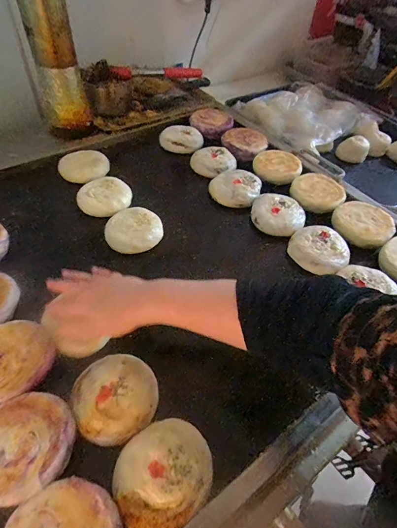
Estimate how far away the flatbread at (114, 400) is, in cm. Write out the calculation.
Edge pixels: (115, 353), (115, 446)
Physical size ≈ 11.0 cm
Size in the image = 446 - 353 = 93 px
Focal length ≈ 330 px
Depth = focal length · physical size / size in the image = 330 · 11.0 / 93 = 39.0 cm
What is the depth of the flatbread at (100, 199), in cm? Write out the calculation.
Edge pixels: (76, 197), (132, 197)
Physical size ≈ 10.8 cm
Size in the image = 132 - 76 = 56 px
Depth = focal length · physical size / size in the image = 330 · 10.8 / 56 = 63.6 cm
